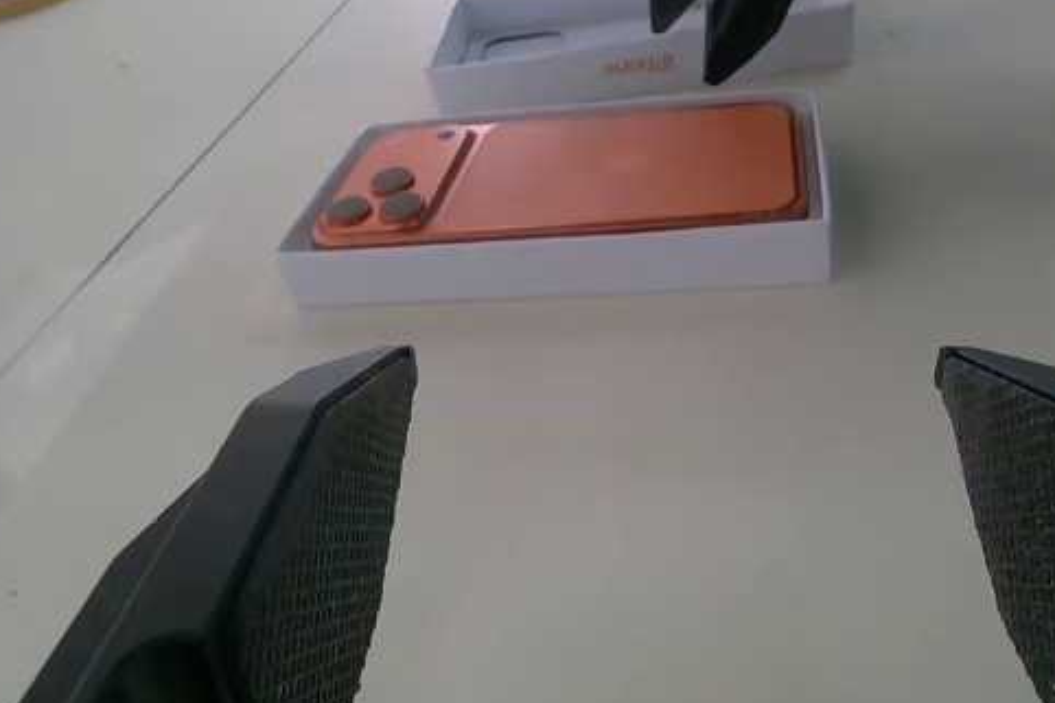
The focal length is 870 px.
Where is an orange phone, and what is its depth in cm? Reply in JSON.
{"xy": [710, 165], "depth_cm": 28.1}
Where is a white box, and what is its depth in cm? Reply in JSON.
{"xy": [758, 252], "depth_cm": 25.3}
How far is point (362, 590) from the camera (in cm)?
8.1
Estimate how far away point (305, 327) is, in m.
0.28
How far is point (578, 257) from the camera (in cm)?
26.6
